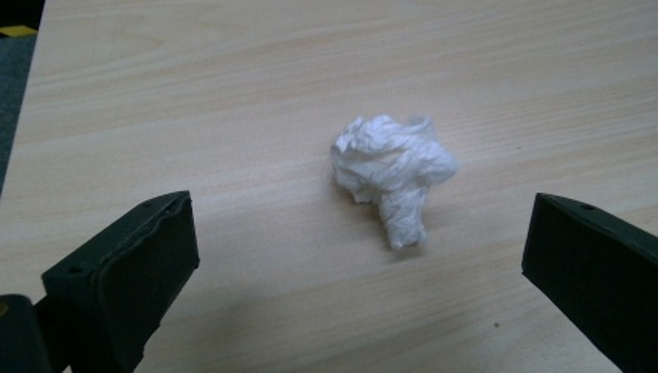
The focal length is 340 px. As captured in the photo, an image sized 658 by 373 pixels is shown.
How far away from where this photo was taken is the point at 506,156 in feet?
0.433

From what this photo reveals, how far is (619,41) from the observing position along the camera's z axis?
0.164 m

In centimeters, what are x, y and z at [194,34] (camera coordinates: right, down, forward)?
(-6.4, -7.3, 16.1)

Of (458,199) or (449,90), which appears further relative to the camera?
(449,90)

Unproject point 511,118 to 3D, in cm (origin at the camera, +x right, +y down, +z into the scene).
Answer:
(7.7, -2.8, 14.0)

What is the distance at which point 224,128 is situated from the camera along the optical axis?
0.445ft

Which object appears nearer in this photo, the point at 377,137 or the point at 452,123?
the point at 377,137

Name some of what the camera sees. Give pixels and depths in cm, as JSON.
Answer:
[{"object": "crumpled white tissue", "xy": [394, 170], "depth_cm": 10.7}]

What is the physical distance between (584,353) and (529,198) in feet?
0.168

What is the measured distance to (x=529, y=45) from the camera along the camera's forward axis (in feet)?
0.530

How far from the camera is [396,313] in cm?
10.4

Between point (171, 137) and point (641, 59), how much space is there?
21.6 cm

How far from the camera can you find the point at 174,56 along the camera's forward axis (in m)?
0.154

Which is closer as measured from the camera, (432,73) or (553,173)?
(553,173)

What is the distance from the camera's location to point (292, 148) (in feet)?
0.433

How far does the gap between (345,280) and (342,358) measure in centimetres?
2.3

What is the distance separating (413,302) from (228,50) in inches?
5.28

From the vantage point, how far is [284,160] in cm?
12.9
